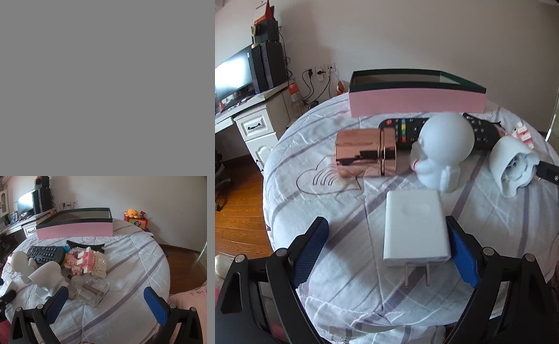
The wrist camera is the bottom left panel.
Estimate the camera's range to the pink-and-white brick model at 88,263.
1) 8.3 inches
2) 5.4 inches

2) 5.4 inches

Tell me the distance between the point at 85,201 and the pink-and-white brick model at 88,263.
1) 53.5 inches
2) 176.1 inches
3) 97.0 inches

1) 53.5 inches

In this picture, how far from the camera is the point at 102,280?
1) 5.9 inches
2) 3.0 inches

1) 5.9 inches

Find the distance between the point at 84,218 and the camera.
1) 34.6 inches
2) 17.7 inches
3) 9.1 inches

2) 17.7 inches

Depth to the point at 30,264, please.
1) 9.3 inches
2) 3.1 inches
3) 5.4 inches
4) 1.8 inches

3) 5.4 inches

Which of the point at 120,253 or the point at 85,201 is the shorter distance from the camera?
1) the point at 85,201
2) the point at 120,253

2) the point at 120,253

The point at 84,218 from the point at 120,253, distance?
1) 14.1 inches
2) 22.1 inches

1) 14.1 inches

Now find how far the point at 64,318 is from the point at 30,264.
1) 4.9 inches
2) 2.5 inches
3) 1.3 inches

1) 4.9 inches

